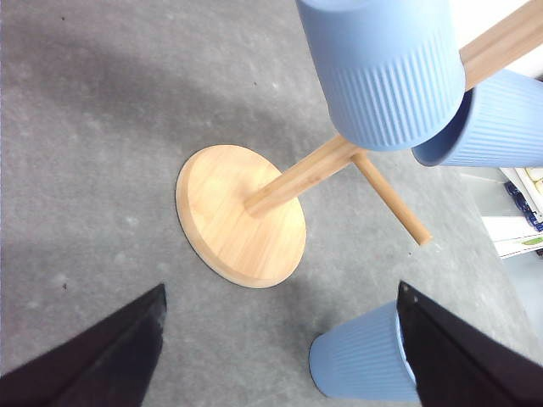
Operator: Straight-line distance, the surface at <226, 370> to the surface at <405, 118>?
Robot: 9.1 inches
Operator: For this photo, is the surface at <159, 317> or the surface at <299, 367> closer to the camera?
Robot: the surface at <159, 317>
Operator: Is the surface at <288, 278> more in the foreground than the surface at <261, 380>? (Y/N)
Robot: N
Operator: Which is the more faraway one, the surface at <226, 370> or the surface at <405, 122>?
Robot: the surface at <226, 370>
Operator: How far from the surface at <159, 317> is the surface at <288, 278>?
Robot: 11.3 inches
Operator: Give the 3D distance separating the surface at <261, 380> and the surface at <405, 122>.
Robot: 9.4 inches
Operator: What depth would a depth sensor at the camera report for the surface at <405, 118>?
Robot: 8.3 inches
